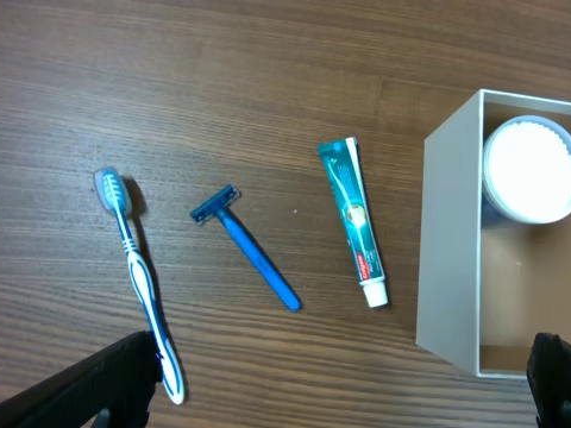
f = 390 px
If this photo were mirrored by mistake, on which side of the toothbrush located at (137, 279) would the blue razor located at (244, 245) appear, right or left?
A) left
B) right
A
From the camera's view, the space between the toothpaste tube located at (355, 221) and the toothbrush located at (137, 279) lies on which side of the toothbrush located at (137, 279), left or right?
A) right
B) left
A
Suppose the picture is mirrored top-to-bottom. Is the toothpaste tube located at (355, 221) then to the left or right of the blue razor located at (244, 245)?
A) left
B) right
B
